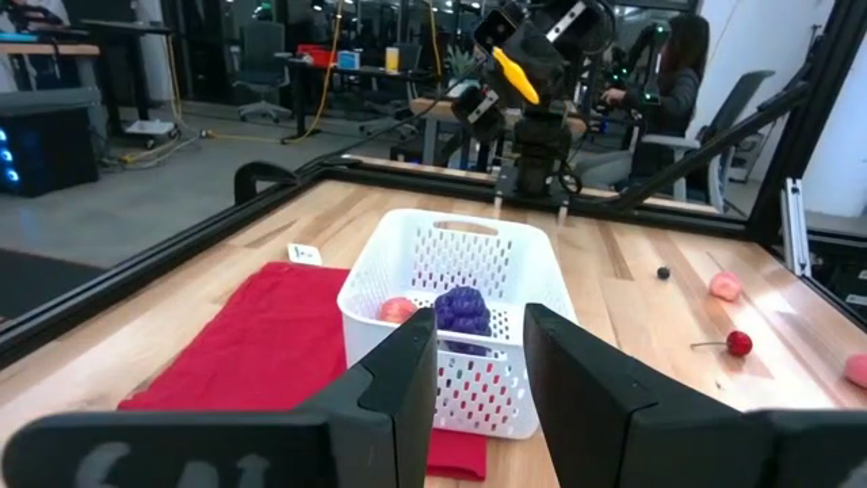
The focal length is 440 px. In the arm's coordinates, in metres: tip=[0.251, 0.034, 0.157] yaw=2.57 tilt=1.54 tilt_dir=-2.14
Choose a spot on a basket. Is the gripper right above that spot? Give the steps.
Basket: pixel (431, 252)
Going straight down, the gripper lands: below the image
Gap right in the image ≈ -0.007 m
Gap up in the image ≈ 0.330 m
Image right, in the arm's axes = (cos(yaw), sin(yaw)) = (cos(2.57), sin(2.57)) = (-0.841, 0.541)
Image up, in the arm's axes = (-sin(yaw), cos(yaw)) = (-0.541, -0.841)
Move = gap right × image right + gap up × image up = -0.007 × (-0.841, 0.541) + 0.330 × (-0.541, -0.841) = (-0.173, -0.281) m
Target = tip + move = (0.251, 0.034) + (-0.173, -0.281) = (0.078, -0.247) m
Distance to move = √((-0.173)² + (-0.281)²) = 0.330 m
Lined up (within 0.02 m)? 0.330 ≥ 0.02, so no
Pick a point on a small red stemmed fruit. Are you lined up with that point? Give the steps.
Small red stemmed fruit: pixel (738, 343)
Going straight down, the gripper lands: below the image
Gap right in the image ≈ 0.299 m
Gap up in the image ≈ 0.265 m
Image right, in the arm's axes = (cos(yaw), sin(yaw)) = (cos(2.57), sin(2.57)) = (-0.841, 0.541)
Image up, in the arm's axes = (-sin(yaw), cos(yaw)) = (-0.541, -0.841)
Move = gap right × image right + gap up × image up = 0.299 × (-0.841, 0.541) + 0.265 × (-0.541, -0.841) = (-0.395, -0.061) m
Target = tip + move = (0.251, 0.034) + (-0.395, -0.061) = (-0.144, -0.027) m
Distance to move = √((-0.395)² + (-0.061)²) = 0.400 m
Lined up (within 0.02 m)? 0.400 ≥ 0.02, so no
